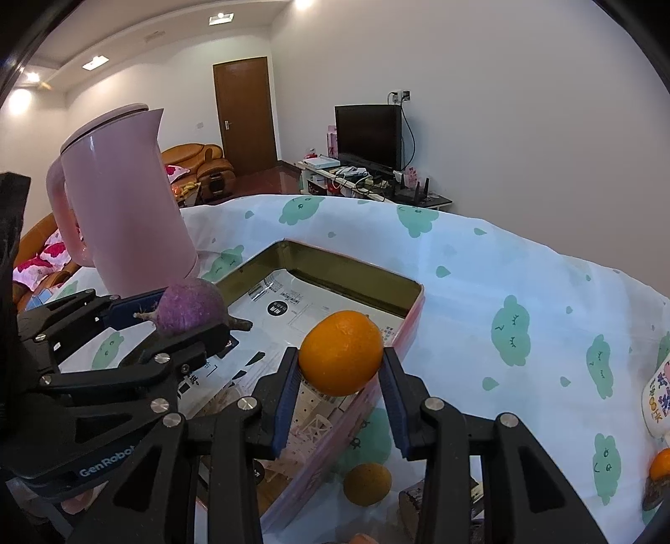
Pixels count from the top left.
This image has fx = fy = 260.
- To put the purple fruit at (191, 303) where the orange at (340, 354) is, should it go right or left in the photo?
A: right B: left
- A
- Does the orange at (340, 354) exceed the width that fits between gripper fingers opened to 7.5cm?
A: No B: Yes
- A
